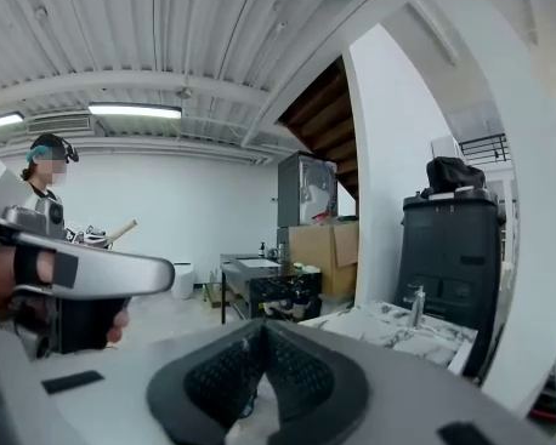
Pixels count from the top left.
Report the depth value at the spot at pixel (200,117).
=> approx. 246 centimetres
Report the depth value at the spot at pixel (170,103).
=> approx. 206 centimetres
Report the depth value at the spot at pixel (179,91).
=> approx. 153 centimetres
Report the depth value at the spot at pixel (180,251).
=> approx. 292 centimetres
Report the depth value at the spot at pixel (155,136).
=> approx. 264 centimetres
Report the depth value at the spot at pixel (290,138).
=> approx. 282 centimetres
